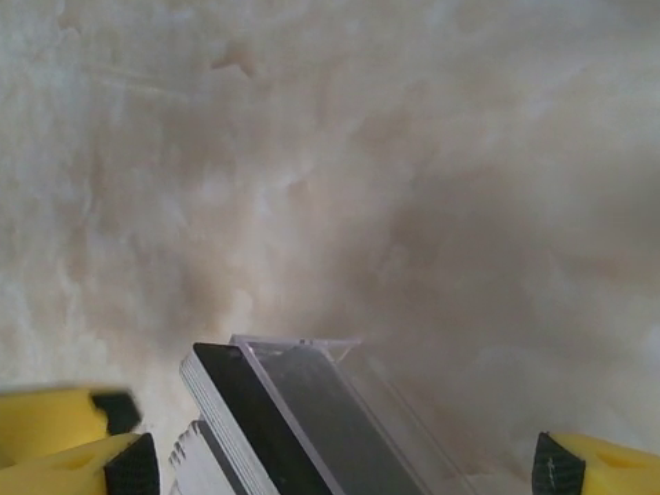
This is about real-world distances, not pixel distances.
The vector from point (x=134, y=414) to point (x=205, y=472) has a length of 0.083 meters.
The camera's distance to point (x=205, y=472) comes out to 0.139 meters.
A straight line from point (x=61, y=262) to point (x=487, y=168) would be 0.294 meters long.
Seen from the camera, point (x=217, y=66) lies at a depth of 0.231 meters.
A string stretched from point (x=342, y=195) to point (x=217, y=66) would measure 0.089 meters.
